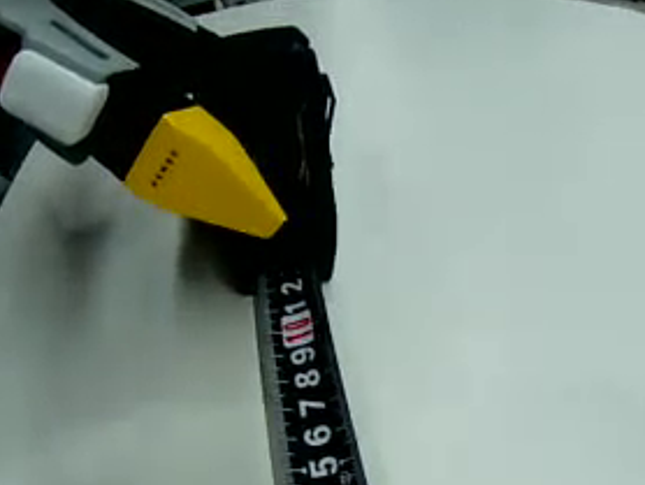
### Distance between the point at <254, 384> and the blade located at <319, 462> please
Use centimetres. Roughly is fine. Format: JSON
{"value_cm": 4}

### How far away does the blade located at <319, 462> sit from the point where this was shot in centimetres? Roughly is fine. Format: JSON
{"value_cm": 13}

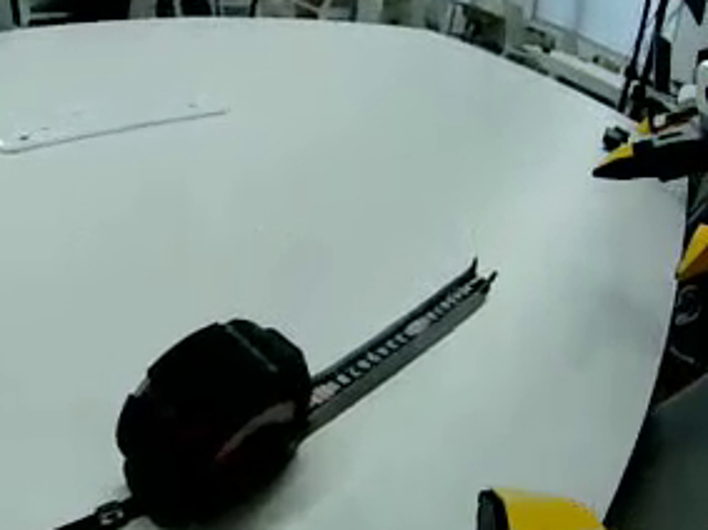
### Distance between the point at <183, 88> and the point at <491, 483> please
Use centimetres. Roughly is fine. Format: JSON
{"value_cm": 62}

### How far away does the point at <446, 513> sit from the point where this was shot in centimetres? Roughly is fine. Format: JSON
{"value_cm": 25}

